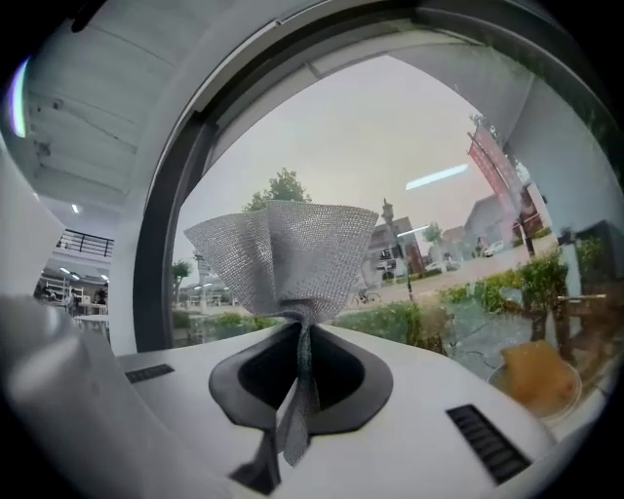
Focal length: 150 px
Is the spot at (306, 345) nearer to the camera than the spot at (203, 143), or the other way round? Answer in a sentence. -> In the comparison between the spot at (203, 143) and the spot at (306, 345), the closer to the camera is the spot at (306, 345).
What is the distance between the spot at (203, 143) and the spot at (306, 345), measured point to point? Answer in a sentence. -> The straight-line distance between the spot at (203, 143) and the spot at (306, 345) is 123.7 cm.
